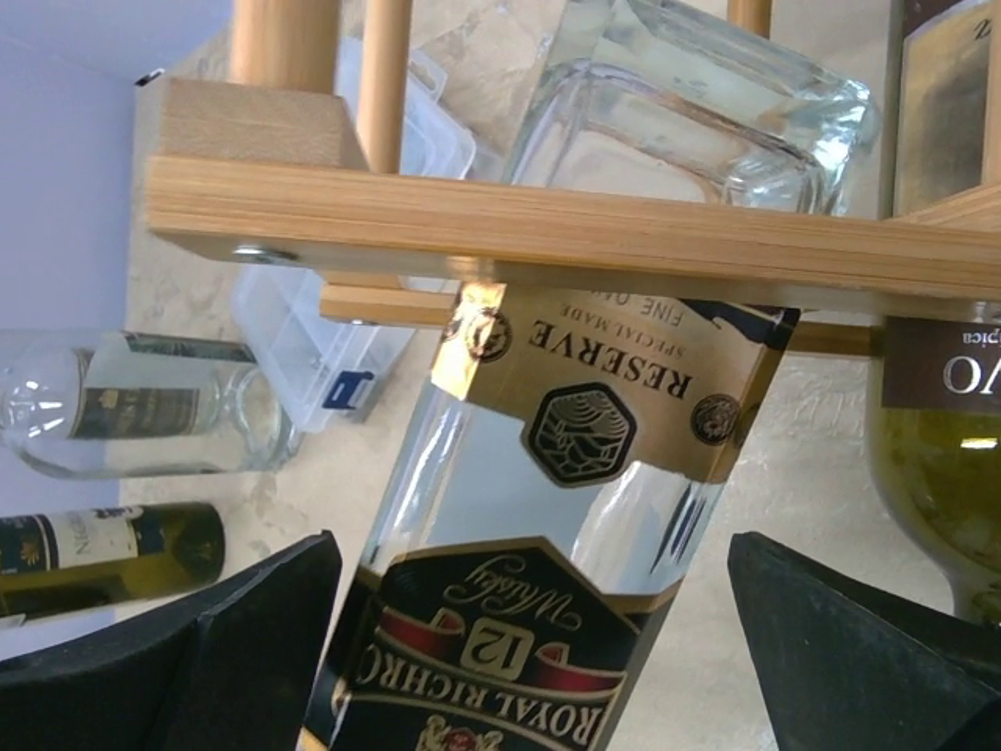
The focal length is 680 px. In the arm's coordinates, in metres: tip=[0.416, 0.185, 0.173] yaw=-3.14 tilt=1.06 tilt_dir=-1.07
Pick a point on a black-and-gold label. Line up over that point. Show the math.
Black-and-gold label: at (488, 656)
Spot straight below the gripper: (533, 550)
Error right in the image ≈ 0.005 m (measured in the arm's xy plane; from this camera angle, the point appears left of the landing spot)
Error up in the image ≈ -0.018 m
Image right, in the arm's axes = (cos(yaw), sin(yaw)) = (cos(-3.14), sin(-3.14)) = (-1.000, -0.002)
Image up, in the arm's axes = (-sin(yaw), cos(yaw)) = (0.002, -1.000)
Move = error right * image right + error up * image up = 0.005 * (-1.000, -0.002) + (-0.018) * (0.002, -1.000) = (-0.005, 0.018) m
New position = tip + move = (0.416, 0.185) + (-0.005, 0.018) = (0.411, 0.203) m
Distance to move = sqrt((-0.005)^2 + 0.018^2) = 0.019 m
Lined up before the move (within 0.02 m)? 0.019 < 0.02, so yes
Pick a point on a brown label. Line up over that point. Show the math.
Brown label: at (626, 374)
Spot straight below the gripper: (533, 550)
Error right in the image ≈ 0.034 m
Error up in the image ≈ 0.033 m
Image right, in the arm's axes = (cos(yaw), sin(yaw)) = (cos(-3.14), sin(-3.14)) = (-1.000, -0.002)
Image up, in the arm's axes = (-sin(yaw), cos(yaw)) = (0.002, -1.000)
Move = error right * image right + error up * image up = 0.034 * (-1.000, -0.002) + 0.033 * (0.002, -1.000) = (-0.034, -0.033) m
New position = tip + move = (0.416, 0.185) + (-0.034, -0.033) = (0.382, 0.152) m
Distance to move = sqrt((-0.034)^2 + (-0.033)^2) = 0.047 m
Lined up before the move (within 0.02 m)? 0.047 >= 0.02, so no
